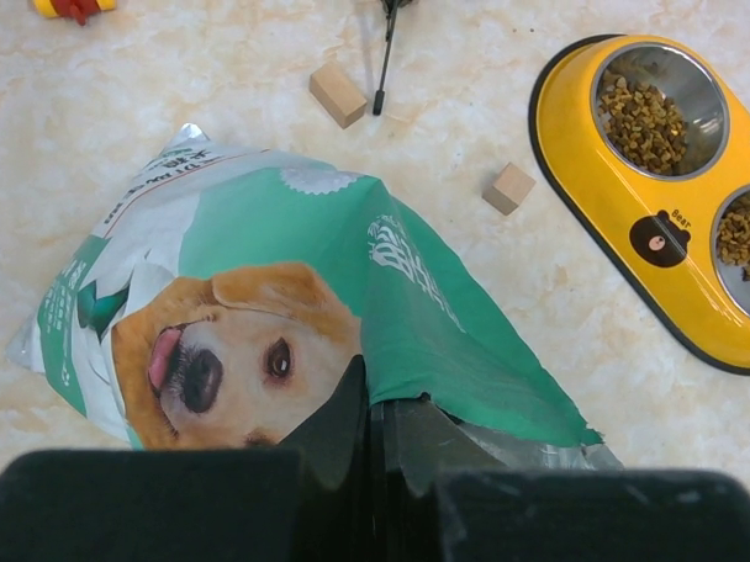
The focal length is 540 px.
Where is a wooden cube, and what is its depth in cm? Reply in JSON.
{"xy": [333, 89], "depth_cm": 46.8}
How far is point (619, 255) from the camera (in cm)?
50.1
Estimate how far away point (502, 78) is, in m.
0.52
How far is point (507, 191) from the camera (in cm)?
47.0
